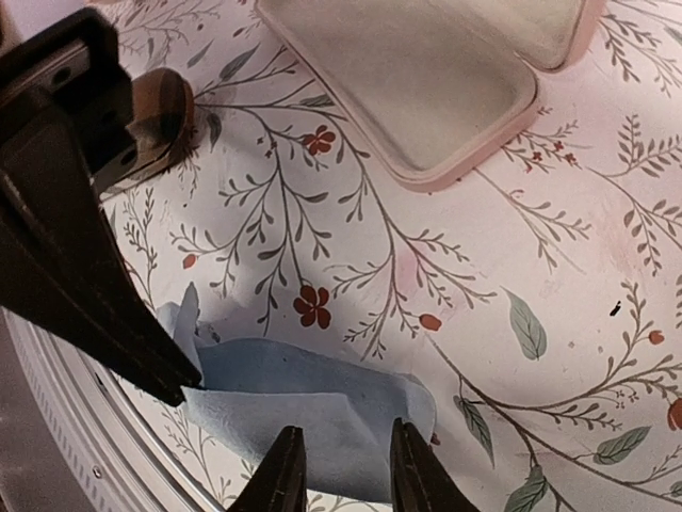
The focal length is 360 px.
Query: Verify: the point at (204, 322) has smaller depth from the camera than the point at (82, 158). Yes or no?
Result: No.
Query: Please tell me the depth of the point at (522, 401) as seen from the camera. [mm]
Result: It's about 110mm away.
Query: Find the depth of the point at (269, 479). [mm]
Result: Its depth is about 66mm.
Query: At what distance from the camera does the point at (71, 189) appear in mm?
Result: Roughly 66mm.
Query: Depth-wise, which is further back, the point at (165, 372) or the point at (620, 250)?
Result: Probably the point at (620, 250).
